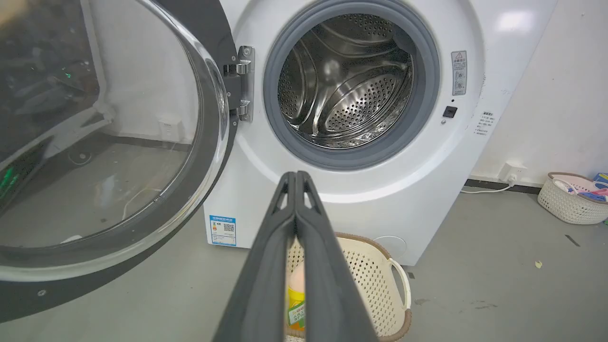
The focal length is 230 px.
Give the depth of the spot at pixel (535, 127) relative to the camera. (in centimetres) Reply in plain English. The spot at pixel (535, 127) appears at a camera distance of 100.0 centimetres.
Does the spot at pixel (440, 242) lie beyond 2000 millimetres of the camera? Nope
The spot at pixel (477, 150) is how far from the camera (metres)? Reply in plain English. The z-distance from the camera to the spot at pixel (477, 150) is 0.477 metres.
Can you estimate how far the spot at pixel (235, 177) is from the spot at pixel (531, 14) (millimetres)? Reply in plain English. Between the spot at pixel (531, 14) and the spot at pixel (235, 177), the distance is 625 millimetres.
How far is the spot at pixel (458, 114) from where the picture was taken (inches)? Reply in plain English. From the lens, the spot at pixel (458, 114) is about 18.1 inches away.
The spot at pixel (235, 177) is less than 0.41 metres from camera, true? Nope
